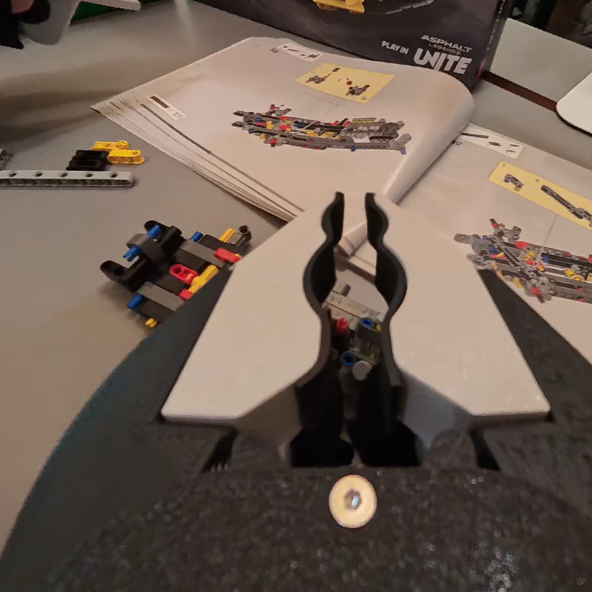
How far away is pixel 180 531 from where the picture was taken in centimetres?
5.5

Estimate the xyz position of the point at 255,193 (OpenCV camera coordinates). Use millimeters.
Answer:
(-25, -73, 264)

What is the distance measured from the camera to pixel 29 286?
246 millimetres

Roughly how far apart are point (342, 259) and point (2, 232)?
0.211 meters

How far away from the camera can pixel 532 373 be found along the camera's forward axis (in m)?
0.067

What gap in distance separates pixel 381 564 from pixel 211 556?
2.0 centimetres

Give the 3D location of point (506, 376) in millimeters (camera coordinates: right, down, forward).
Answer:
(38, 14, 67)

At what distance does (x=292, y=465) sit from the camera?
0.186m

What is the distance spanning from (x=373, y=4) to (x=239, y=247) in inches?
11.17

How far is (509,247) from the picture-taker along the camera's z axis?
23.1 cm

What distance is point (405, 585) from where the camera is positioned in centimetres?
4.7

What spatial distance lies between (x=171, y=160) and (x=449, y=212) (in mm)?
210

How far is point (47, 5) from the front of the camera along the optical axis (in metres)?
0.270

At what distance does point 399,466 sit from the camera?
18.0 centimetres

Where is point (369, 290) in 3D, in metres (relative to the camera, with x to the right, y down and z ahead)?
(0.046, -0.005, 0.227)

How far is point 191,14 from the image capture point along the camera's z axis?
43.8 centimetres
